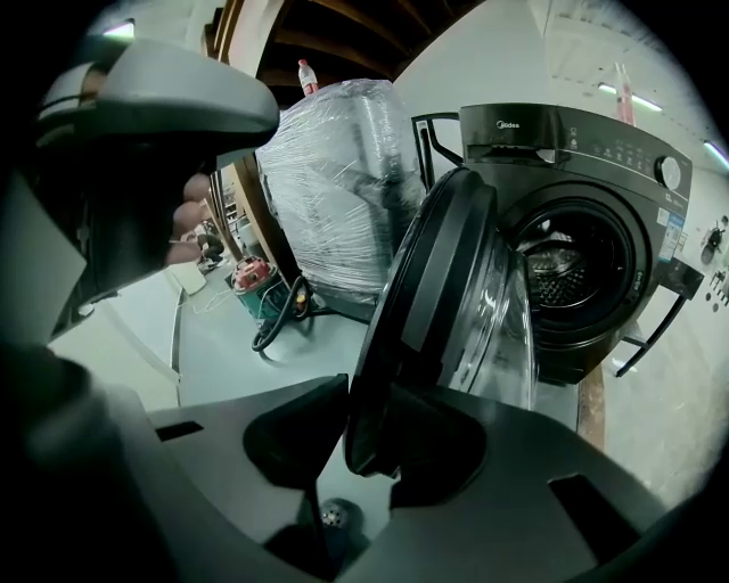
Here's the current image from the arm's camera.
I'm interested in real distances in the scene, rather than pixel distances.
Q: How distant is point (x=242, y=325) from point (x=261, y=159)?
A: 48.0 inches.
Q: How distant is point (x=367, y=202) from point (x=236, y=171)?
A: 39.8 inches.
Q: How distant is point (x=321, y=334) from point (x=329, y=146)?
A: 36.4 inches.
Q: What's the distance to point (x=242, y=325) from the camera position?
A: 48.9 inches.
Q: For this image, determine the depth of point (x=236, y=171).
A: 32.2 inches.
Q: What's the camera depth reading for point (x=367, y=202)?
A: 21.9 inches.
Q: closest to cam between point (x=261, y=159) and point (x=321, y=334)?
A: Point (x=261, y=159).
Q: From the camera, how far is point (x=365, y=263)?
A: 27.6 inches.
